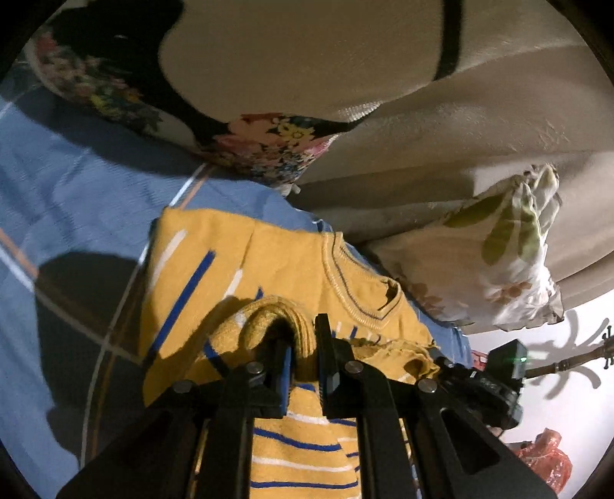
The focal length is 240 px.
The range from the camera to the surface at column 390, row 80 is 3in.
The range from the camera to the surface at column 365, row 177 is 9in.
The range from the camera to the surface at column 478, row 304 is 12in.
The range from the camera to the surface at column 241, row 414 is 2in.
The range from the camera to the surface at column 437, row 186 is 8in.
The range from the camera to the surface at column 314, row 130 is 5in.
